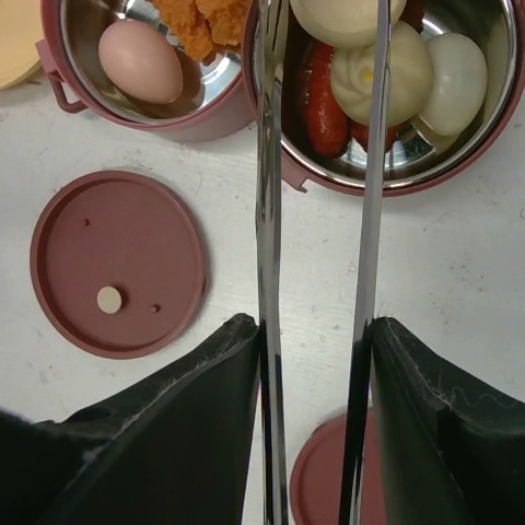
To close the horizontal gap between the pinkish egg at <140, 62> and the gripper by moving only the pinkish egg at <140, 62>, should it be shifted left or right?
Right.
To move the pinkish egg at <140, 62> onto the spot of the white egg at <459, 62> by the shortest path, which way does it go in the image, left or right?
Right.
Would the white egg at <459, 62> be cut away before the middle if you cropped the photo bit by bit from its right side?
Yes.
